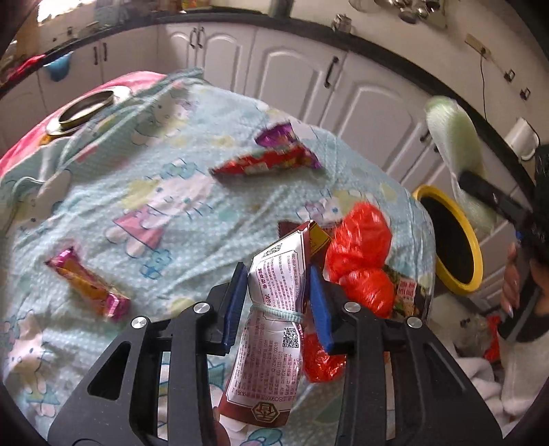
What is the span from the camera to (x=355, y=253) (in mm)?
132

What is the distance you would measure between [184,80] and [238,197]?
32.3cm

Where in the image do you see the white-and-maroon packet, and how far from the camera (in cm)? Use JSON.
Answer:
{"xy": [274, 315], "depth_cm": 10.4}

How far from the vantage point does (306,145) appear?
0.951 feet

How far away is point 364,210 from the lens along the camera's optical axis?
149 millimetres

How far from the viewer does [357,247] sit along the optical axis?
13.4 centimetres

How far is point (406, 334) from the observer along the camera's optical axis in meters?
0.06

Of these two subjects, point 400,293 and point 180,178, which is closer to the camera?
point 400,293

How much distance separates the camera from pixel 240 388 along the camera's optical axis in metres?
0.08

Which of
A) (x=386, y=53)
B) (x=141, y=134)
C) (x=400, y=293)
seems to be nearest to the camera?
(x=400, y=293)

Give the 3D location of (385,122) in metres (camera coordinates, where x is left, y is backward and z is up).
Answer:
(-0.391, -0.614, 0.336)

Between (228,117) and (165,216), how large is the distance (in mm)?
193

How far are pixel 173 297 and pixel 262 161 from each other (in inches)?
6.39

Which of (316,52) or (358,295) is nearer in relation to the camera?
(358,295)

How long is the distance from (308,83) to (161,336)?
0.86m

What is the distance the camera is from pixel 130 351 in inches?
1.96

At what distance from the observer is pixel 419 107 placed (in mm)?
501

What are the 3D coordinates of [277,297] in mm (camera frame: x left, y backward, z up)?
(-2, -107, -42)
